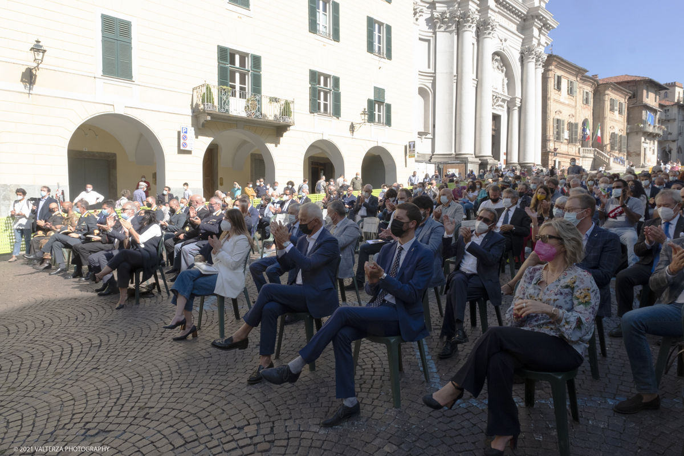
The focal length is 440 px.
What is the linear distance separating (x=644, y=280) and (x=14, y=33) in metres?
16.4

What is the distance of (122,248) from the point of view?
690 centimetres

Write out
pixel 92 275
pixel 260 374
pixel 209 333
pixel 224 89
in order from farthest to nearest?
pixel 224 89 → pixel 92 275 → pixel 209 333 → pixel 260 374

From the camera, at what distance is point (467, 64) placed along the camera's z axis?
3150cm

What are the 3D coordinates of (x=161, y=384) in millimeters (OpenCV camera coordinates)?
(-1670, 1444, 4031)

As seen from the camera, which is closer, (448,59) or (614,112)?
(448,59)

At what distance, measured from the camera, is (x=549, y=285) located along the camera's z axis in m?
3.09

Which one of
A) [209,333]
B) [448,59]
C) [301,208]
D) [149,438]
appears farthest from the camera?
[448,59]

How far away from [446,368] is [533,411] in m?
0.91

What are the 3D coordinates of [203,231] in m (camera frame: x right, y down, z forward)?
(-2.31, 0.05, 7.31)

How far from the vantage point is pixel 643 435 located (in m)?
3.05

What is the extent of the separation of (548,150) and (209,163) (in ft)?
116

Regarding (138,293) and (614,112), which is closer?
(138,293)

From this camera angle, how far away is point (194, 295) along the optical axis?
515cm

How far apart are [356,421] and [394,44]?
967 inches

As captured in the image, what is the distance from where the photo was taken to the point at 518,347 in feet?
9.34

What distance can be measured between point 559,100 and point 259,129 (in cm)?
3874

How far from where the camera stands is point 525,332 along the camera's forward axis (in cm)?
292

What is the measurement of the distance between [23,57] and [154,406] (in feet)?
45.5

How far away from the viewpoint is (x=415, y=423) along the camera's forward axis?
10.7 feet

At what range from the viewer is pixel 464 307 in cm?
460

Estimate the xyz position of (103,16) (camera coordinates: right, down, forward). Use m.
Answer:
(-7.89, -7.00, 14.45)

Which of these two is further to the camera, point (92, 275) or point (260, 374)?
point (92, 275)
